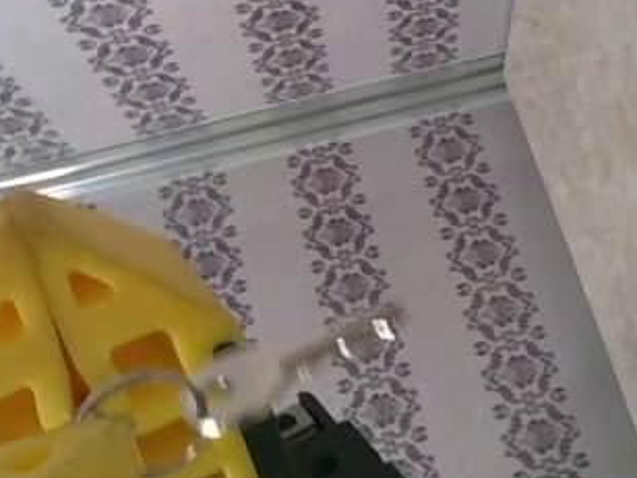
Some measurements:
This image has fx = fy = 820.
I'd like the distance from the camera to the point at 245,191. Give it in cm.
86.2 cm

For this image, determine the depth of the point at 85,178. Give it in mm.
872 mm

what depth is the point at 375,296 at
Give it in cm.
80.7 cm

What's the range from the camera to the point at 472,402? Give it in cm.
75.9 cm

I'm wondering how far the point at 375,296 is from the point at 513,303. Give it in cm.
13.5 cm

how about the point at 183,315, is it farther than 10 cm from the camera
Yes

